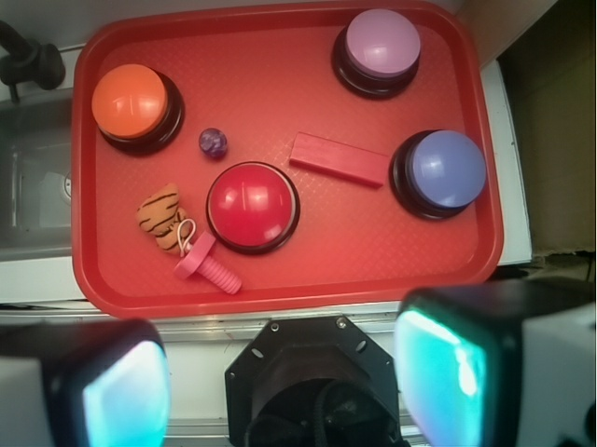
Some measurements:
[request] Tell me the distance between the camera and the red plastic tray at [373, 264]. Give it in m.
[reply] 0.292 m
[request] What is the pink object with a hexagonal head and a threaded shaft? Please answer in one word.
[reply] Bolt
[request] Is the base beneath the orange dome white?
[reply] No, the base beneath the orange dome is black.
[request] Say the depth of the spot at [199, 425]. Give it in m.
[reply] 0.285 m
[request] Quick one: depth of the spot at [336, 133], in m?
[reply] 0.301 m
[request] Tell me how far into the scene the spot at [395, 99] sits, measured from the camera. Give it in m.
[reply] 0.305 m
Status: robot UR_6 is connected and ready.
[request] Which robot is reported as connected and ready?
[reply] UR_6
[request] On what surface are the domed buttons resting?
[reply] A red plastic tray
